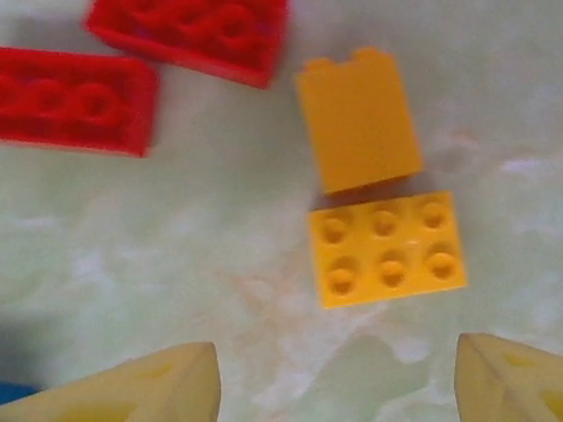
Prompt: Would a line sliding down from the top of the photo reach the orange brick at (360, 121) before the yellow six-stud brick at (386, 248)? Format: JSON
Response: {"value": "yes"}

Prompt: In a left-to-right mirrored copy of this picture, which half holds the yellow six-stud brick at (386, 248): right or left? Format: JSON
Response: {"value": "left"}

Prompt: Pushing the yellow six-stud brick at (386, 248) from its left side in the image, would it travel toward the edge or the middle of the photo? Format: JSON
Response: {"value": "the edge"}

